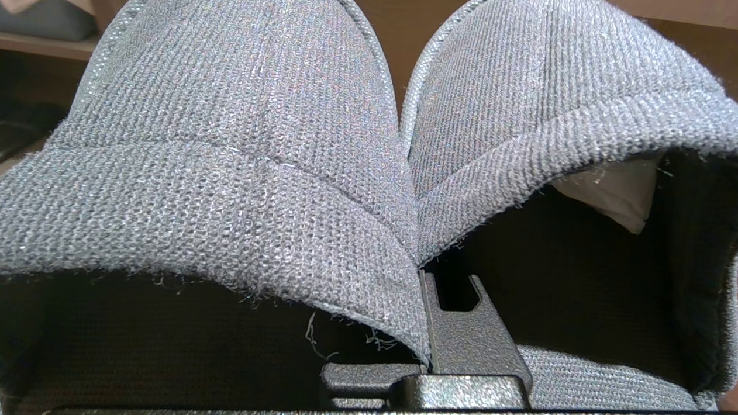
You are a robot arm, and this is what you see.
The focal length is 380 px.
Q: what depth is point <62, 101> at
Answer in cm.
A: That's 107.4 centimetres.
Q: hey which is further back, point <69, 26> or point <66, 80>
A: My answer is point <66, 80>.
Q: Which of these is closer to the viewer: point <31, 121> or point <30, 33>?
A: The nearer one is point <30, 33>.
